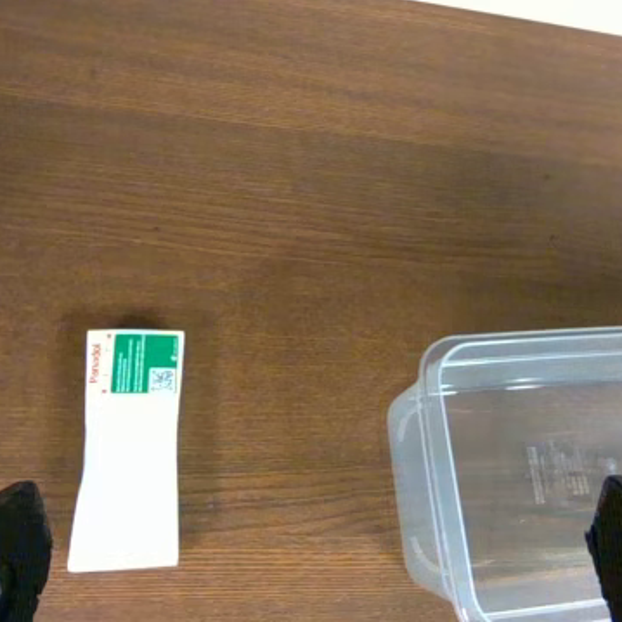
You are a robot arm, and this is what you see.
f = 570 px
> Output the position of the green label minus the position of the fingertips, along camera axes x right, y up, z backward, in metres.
(-0.096, 0.012, -0.208)
